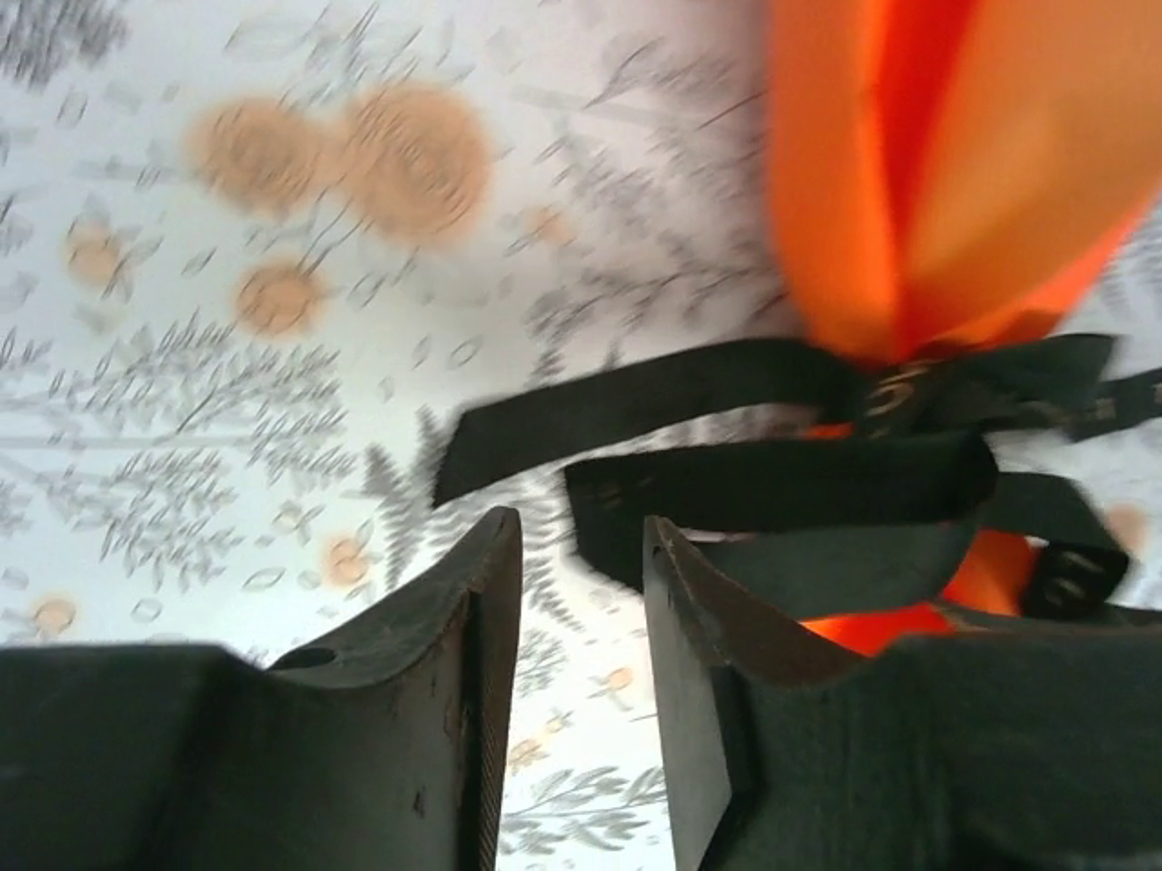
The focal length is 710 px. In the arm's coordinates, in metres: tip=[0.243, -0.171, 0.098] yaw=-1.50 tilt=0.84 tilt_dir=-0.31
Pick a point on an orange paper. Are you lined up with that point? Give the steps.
Orange paper: at (966, 146)
Going straight down, the gripper lands at: (479, 469)
Error right in the picture ≈ 0.104 m
Error up in the picture ≈ 0.088 m
Picture right, in the arm's axes = (cos(yaw), sin(yaw)) = (cos(-1.50), sin(-1.50)) = (0.071, -0.997)
Picture up, in the arm's axes = (-sin(yaw), cos(yaw)) = (0.997, 0.071)
Move = error right * picture right + error up * picture up = 0.104 * (0.071, -0.997) + 0.088 * (0.997, 0.071) = (0.095, -0.097) m
New position = tip + move = (0.243, -0.171) + (0.095, -0.097) = (0.338, -0.268) m
Length of the move = sqrt(0.095^2 + (-0.097)^2) = 0.136 m
Lined up (within 0.02 m)? 0.136 >= 0.02, so no
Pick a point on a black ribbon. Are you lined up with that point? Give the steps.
Black ribbon: at (901, 494)
Going straight down, the gripper lands at: (479, 469)
Error right in the picture ≈ 0.093 m
Error up in the picture ≈ -0.001 m
Picture right, in the arm's axes = (cos(yaw), sin(yaw)) = (cos(-1.50), sin(-1.50)) = (0.071, -0.997)
Picture up, in the arm's axes = (-sin(yaw), cos(yaw)) = (0.997, 0.071)
Move = error right * picture right + error up * picture up = 0.093 * (0.071, -0.997) + (-0.001) * (0.997, 0.071) = (0.006, -0.093) m
New position = tip + move = (0.243, -0.171) + (0.006, -0.093) = (0.249, -0.264) m
Length of the move = sqrt(0.006^2 + (-0.093)^2) = 0.093 m
Lined up (within 0.02 m)? 0.093 >= 0.02, so no
